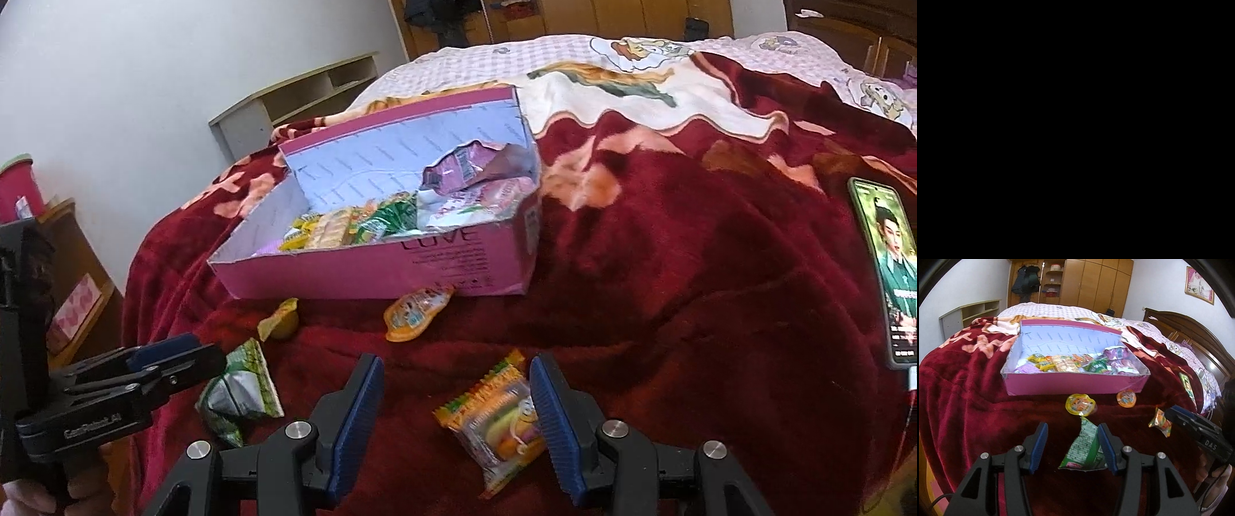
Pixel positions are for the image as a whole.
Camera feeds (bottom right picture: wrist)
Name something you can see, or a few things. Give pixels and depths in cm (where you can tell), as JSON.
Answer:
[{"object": "pink box", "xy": [1077, 384], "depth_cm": 18.9}, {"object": "orange-yellow packet", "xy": [1161, 423], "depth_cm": 17.2}, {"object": "phone", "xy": [1187, 388]}, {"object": "orange jelly cup", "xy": [1126, 399], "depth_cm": 20.5}, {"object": "wooden headboard", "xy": [1195, 334]}, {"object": "yellow jelly cup", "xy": [1080, 405], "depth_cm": 16.9}]

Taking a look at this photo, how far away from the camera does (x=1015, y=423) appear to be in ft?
0.467

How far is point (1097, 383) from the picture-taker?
19.6 cm

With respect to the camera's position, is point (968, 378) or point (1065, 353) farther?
point (1065, 353)

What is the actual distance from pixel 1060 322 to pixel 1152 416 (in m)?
0.292

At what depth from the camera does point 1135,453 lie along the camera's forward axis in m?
0.068

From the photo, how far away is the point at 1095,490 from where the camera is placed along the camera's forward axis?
10.7cm

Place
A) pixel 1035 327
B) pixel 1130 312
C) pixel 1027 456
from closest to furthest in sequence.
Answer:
pixel 1027 456 < pixel 1035 327 < pixel 1130 312

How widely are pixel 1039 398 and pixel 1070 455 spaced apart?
0.101m

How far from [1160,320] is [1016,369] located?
2.226 m

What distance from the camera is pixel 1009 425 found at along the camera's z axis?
13.9 cm

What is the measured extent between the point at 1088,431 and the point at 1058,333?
0.248 metres

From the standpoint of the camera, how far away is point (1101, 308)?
2.324 meters

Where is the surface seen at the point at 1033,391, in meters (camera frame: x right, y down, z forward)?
(-0.061, -0.004, 0.184)

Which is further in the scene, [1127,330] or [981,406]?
[1127,330]

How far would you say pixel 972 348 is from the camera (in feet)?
0.828

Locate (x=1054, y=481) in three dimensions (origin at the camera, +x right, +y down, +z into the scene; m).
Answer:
(-0.020, 0.097, 0.109)

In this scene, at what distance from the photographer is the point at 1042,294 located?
7.219 feet
